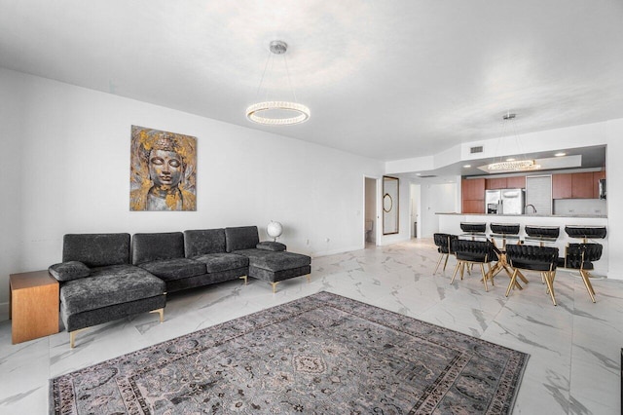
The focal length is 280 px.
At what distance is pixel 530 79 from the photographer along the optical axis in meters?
3.43

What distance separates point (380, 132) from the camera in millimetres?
5949

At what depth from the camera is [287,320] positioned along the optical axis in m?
3.20

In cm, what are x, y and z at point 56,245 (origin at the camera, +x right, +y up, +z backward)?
(-332, -49, -360)

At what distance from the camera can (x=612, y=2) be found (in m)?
2.13

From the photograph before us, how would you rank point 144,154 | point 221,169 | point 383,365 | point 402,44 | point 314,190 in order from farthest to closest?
1. point 314,190
2. point 221,169
3. point 144,154
4. point 402,44
5. point 383,365

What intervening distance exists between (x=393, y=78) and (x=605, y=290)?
477cm

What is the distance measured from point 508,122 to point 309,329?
5.14 meters

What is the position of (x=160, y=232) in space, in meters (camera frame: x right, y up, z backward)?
(-2.44, -0.40, -4.47)

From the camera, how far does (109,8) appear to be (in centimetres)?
226

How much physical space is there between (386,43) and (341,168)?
16.9ft

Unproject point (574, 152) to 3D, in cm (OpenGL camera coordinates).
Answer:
(544, 114, -572)

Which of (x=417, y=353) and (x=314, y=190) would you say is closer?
(x=417, y=353)

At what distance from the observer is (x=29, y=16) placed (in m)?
2.36

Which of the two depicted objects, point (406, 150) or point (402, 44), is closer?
point (402, 44)

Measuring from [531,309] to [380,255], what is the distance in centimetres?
395

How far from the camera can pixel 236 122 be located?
17.4 ft

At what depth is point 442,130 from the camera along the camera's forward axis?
18.5ft

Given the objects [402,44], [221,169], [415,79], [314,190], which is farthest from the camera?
[314,190]

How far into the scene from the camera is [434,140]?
652 centimetres

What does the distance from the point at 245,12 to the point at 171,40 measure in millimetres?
910

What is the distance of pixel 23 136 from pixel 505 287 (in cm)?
715

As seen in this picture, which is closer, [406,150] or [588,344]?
[588,344]
